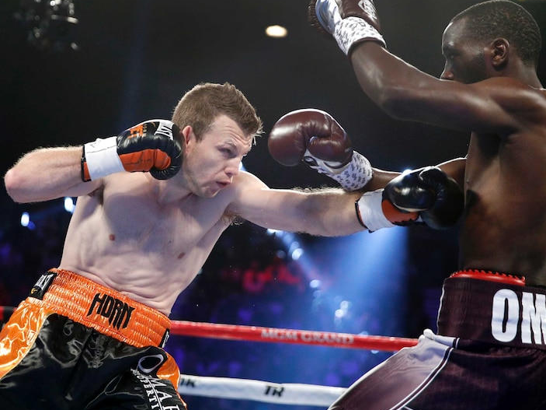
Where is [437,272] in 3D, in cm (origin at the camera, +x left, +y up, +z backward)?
(-195, -80, -767)

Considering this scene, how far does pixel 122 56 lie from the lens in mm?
7362

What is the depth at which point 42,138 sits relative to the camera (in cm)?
787

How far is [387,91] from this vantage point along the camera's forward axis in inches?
60.8

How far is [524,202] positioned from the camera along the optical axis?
150cm

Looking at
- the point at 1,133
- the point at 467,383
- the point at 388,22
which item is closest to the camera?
the point at 467,383

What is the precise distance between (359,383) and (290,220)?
26.9 inches

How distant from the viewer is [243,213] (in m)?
2.16

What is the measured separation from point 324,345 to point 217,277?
4062 millimetres

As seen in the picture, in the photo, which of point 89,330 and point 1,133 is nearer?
point 89,330

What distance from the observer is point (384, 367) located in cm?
157

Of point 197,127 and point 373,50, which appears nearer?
point 373,50

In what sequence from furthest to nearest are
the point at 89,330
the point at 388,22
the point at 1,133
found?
the point at 1,133, the point at 388,22, the point at 89,330

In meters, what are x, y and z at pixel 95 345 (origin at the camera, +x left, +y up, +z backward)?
(0.50, -0.40, -1.81)

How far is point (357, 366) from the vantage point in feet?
19.4

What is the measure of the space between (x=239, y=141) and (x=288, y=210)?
274mm

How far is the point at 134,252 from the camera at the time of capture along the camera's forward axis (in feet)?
6.40

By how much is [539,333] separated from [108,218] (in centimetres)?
124

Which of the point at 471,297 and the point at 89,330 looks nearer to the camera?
the point at 471,297

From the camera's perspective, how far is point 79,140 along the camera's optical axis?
7913 millimetres

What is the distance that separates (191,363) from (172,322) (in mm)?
3534

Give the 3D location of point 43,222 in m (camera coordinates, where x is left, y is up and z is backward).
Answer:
(2.54, -0.19, -7.13)

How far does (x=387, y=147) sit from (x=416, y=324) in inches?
86.3
